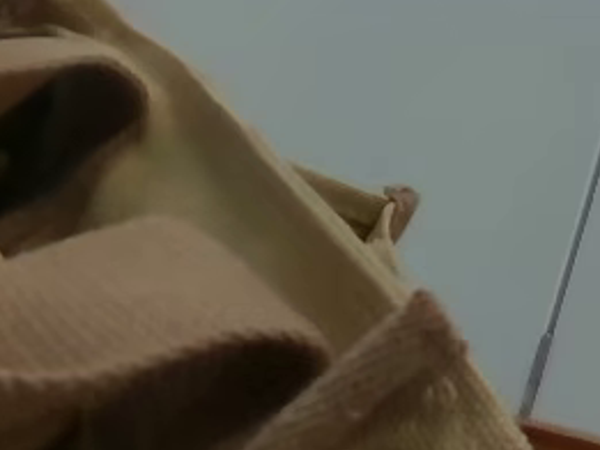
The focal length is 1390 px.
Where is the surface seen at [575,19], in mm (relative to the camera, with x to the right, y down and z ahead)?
(131, -98, 652)

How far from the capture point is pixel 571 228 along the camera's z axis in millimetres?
631

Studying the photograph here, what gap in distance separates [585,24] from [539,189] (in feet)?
0.268

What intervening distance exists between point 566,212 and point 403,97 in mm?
122

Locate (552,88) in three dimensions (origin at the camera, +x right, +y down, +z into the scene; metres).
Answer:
(0.120, -0.065, 0.654)

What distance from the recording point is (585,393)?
0.615m

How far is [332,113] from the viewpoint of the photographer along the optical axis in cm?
74.8

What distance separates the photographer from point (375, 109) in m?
0.727

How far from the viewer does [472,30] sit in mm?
693

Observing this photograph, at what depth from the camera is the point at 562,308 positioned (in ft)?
2.056

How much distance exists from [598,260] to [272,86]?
24.0cm

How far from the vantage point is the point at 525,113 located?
2.174 ft

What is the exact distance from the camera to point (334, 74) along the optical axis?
0.752 meters

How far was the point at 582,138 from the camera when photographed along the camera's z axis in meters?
0.638

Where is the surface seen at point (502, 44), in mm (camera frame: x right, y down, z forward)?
(100, -89, 678)
